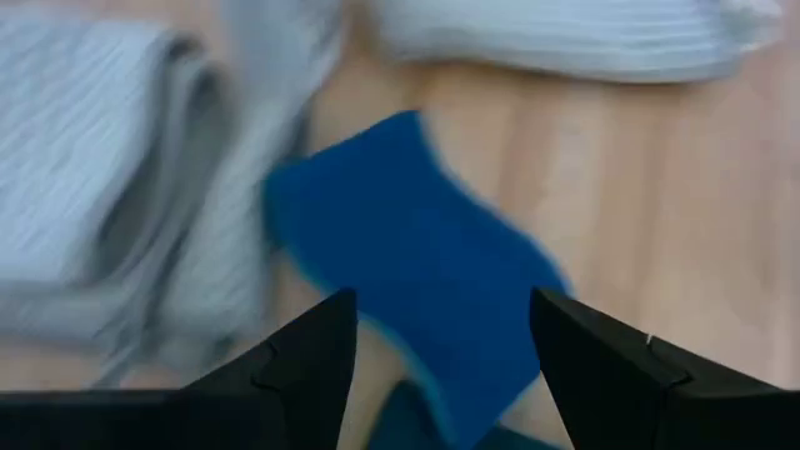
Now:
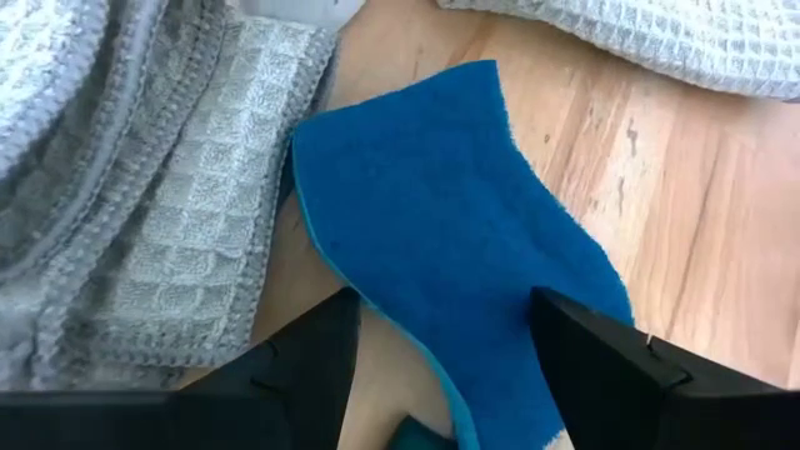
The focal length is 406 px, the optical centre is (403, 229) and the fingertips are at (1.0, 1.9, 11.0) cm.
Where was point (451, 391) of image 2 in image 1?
[421, 372]
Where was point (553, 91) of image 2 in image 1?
[496, 111]
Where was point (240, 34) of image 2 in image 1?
[232, 121]
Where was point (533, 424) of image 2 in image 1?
[497, 388]
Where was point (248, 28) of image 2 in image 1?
[236, 118]
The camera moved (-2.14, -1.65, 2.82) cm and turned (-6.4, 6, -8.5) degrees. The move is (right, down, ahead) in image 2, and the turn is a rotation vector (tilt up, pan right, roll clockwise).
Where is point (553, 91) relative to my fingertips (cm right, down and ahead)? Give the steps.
Match in image 1: (496, 111)
Lens distortion: small
With the camera's turn undone = (496, 111) rotated by (6.4, -6, 8.5) degrees = (475, 76)
Shift in x = 475 - 553 = -78 px
Pixels from centre = 475 - 403 = 72 px
Depth = (focal length * move right - pixels from centre * move ahead) / shift = (406 * (-2.14) - 72 * 2.82) / (-78) = (-868.84 - 203.04) / (-78) = -1071.88 / (-78) = 13.7 cm
Right of the camera = (x - centre x) * depth / focal length = (553 - 403) * 13.7 / 406 = 5.1 cm
Down from the camera = (y - centre y) * depth / focal length = (91 - 229) * 13.7 / 406 = -4.7 cm
Offset = (right, down, depth) - fingertips = (5.1, -4.7, 13.7) - (1.0, 1.9, 11.0) = (4.1, -6.6, 2.7) cm
Between the fingers? no
